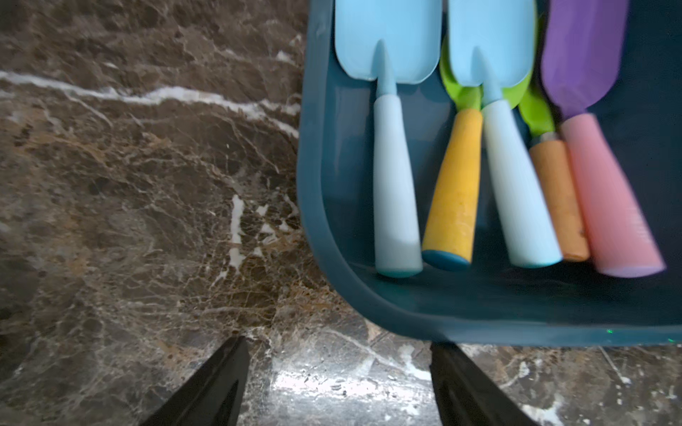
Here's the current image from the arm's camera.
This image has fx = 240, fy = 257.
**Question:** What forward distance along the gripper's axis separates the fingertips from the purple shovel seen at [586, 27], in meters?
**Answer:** 0.158

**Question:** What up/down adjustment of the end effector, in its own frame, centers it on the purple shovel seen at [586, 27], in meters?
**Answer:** up: 0.124

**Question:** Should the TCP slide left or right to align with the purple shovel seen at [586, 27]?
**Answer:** right

